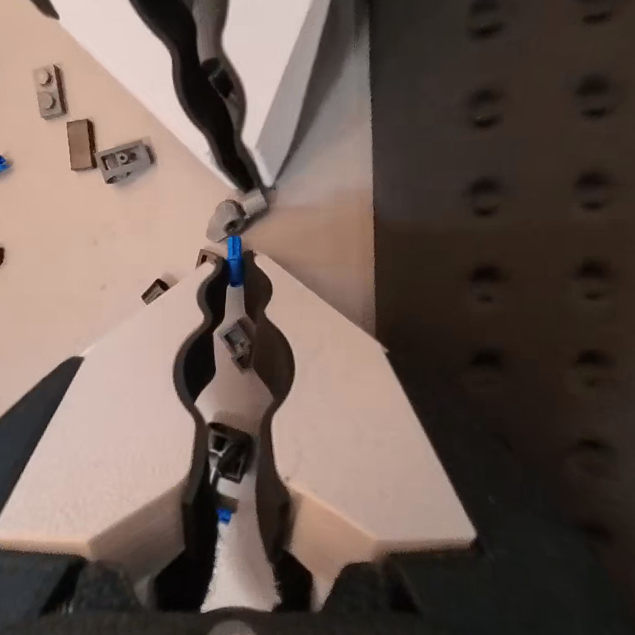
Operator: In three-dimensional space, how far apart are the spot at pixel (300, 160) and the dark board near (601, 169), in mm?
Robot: 77 millimetres
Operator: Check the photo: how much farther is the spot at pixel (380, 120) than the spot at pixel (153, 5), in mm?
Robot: 40 millimetres
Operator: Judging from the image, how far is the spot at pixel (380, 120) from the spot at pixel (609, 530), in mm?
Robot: 121 millimetres
